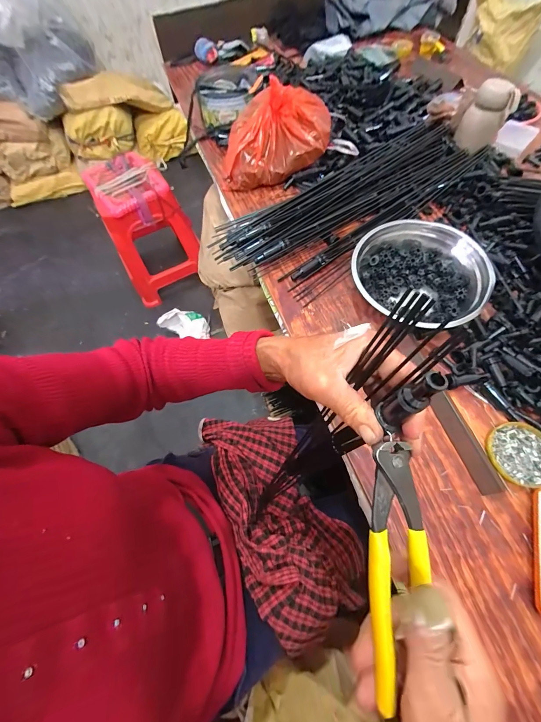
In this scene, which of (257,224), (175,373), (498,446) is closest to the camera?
(175,373)

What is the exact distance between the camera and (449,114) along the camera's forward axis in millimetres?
676

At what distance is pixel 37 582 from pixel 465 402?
51.8 cm

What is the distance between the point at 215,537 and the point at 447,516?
32.7 cm

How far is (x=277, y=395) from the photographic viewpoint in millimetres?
1216

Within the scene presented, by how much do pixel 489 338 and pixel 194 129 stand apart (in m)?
0.938

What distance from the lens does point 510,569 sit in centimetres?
35.2

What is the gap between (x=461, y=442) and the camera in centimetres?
42.8

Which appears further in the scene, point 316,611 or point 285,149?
point 285,149

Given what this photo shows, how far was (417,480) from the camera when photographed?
396 mm

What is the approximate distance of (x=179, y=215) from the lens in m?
1.243

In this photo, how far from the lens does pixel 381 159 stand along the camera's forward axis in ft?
2.070

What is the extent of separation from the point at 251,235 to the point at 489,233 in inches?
18.28

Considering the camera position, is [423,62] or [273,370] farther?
[423,62]

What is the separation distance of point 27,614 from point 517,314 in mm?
674

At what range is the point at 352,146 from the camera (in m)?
0.673

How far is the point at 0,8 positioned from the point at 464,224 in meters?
2.284

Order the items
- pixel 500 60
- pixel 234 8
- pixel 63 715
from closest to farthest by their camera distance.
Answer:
1. pixel 63 715
2. pixel 234 8
3. pixel 500 60

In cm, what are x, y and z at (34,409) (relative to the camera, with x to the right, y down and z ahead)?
(-18.7, 3.9, 23.2)

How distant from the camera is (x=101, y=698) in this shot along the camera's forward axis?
0.571ft

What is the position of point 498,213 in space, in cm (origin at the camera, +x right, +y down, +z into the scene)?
(45.4, -29.5, 58.2)

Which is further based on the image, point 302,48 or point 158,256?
point 158,256

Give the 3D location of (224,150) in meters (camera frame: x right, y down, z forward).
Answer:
(-0.121, -0.556, 0.770)
